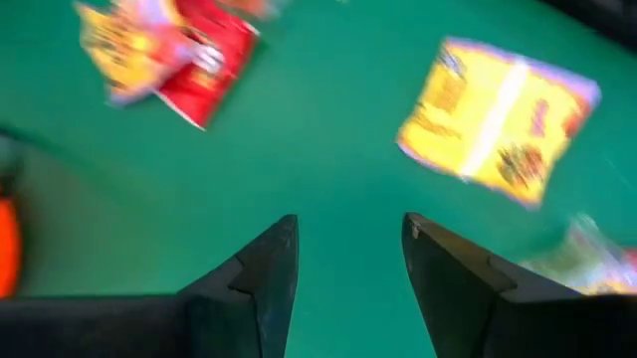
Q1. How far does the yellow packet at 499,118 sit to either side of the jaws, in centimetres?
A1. 8.8cm right, more or less.

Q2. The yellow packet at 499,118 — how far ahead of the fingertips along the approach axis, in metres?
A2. Close to 0.080m.

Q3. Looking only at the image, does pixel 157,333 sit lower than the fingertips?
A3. Yes.

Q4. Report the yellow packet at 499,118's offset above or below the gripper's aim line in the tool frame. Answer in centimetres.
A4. Move 2.4cm up.

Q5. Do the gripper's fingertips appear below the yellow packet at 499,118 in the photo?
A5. Yes.

